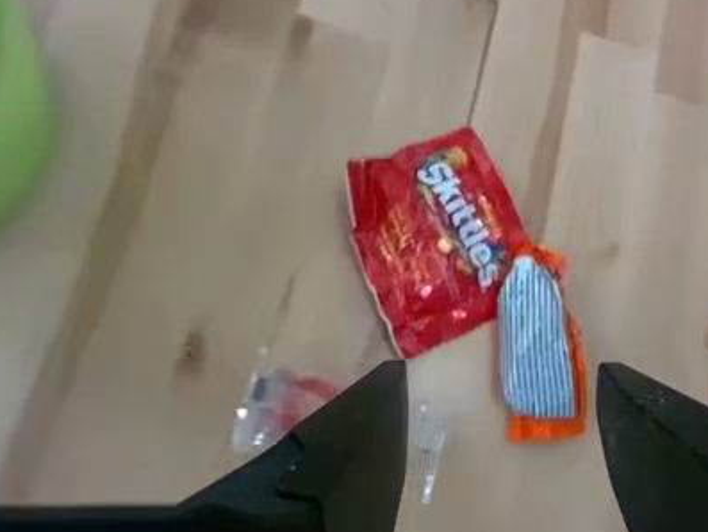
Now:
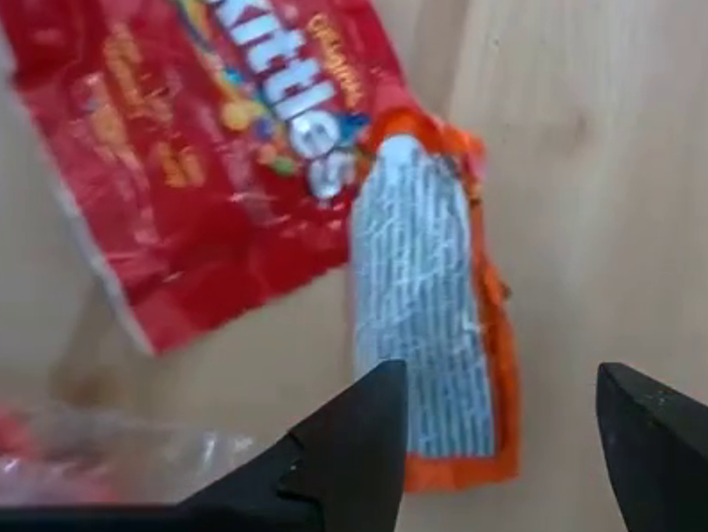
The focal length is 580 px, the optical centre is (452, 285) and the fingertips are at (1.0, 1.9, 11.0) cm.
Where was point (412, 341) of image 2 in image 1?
[534, 355]
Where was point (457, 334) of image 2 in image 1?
[556, 352]
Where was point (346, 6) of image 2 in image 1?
[495, 192]
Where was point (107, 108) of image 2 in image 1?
[389, 242]
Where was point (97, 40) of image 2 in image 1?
[385, 211]
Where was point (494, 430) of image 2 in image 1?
[574, 404]
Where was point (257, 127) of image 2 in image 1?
[455, 251]
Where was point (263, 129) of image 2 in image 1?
[457, 252]
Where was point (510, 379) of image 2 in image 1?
[582, 376]
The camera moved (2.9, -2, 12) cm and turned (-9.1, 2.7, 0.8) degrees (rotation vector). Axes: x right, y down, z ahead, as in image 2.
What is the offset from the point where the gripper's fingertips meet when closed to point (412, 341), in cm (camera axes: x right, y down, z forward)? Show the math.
Match in image 1: (534, 355)
Lens distortion: small
Without the rotation = (534, 355) rotated by (9.1, -2.7, -0.8) degrees = (506, 261)
Parallax in x = 506 − 412 = 94 px
Pixels from centre = 506 − 452 = 54 px
Depth = (focal length × move right − pixels from centre × move ahead) / parallax = (580 × 2.9 − 54 × 12) / 94 = (1682 − 648) / 94 = 1034 / 94 = 11.0 cm
Right of the camera = (x − centre x) × depth / focal length = (412 − 452) × 11.0 / 580 = -0.8 cm
Down from the camera = (y − centre y) × depth / focal length = (341 − 285) × 11.0 / 580 = 1.1 cm
Offset = (right, down, depth) − fingertips = (-0.8, 1.1, 11.0) − (1.0, 1.9, 11.0) = (-1.8, -0.8, 0.0) cm
Would the fingertips close on that exact spot? yes
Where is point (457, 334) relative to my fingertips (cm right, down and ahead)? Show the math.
Match in image 1: (556, 352)
Lens distortion: small
Without the rotation = (556, 352) rotated by (9.1, -2.7, -0.8) degrees = (528, 258)
Parallax in y = 258 − 334 = -76 px
Pixels from centre = 258 − 285 = -27 px
Depth = (focal length × move down − pixels from centre × move ahead) / parallax = (580 × (-2) − (-27) × 12) / (-76) = (-1160 − (-324)) / (-76) = -836 / (-76) = 11.0 cm
Right of the camera = (x − centre x) × depth / focal length = (457 − 452) × 11.0 / 580 = 0.1 cm
Down from the camera = (y − centre y) × depth / focal length = (334 − 285) × 11.0 / 580 = 0.9 cm
Offset = (right, down, depth) − fingertips = (0.1, 0.9, 11.0) − (1.0, 1.9, 11.0) = (-0.9, -1.0, 0.0) cm
Would the fingertips close on that exact spot? yes
